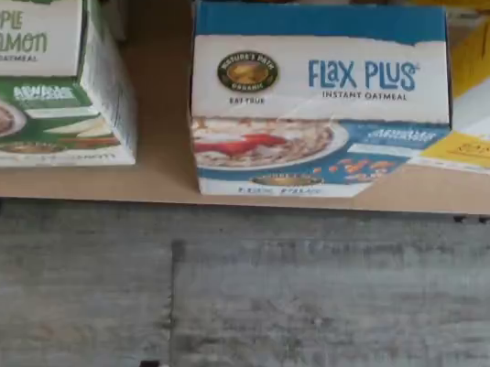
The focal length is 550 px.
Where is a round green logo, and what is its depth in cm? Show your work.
Pixel: (246, 70)
Opposite edges: (217, 71), (277, 71)
Size in pixels = 277 − 217 = 60 px
Actual size ≈ 2.9 cm
Depth = focal length × actual size / size in pixels = 550 × 2.9 / 60 = 26.6 cm
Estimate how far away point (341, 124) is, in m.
0.26
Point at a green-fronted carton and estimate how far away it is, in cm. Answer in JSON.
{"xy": [16, 81], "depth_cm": 27.0}
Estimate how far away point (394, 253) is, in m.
0.52
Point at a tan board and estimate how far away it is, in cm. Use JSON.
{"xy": [157, 51], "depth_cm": 48.2}
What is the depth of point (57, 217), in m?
0.54
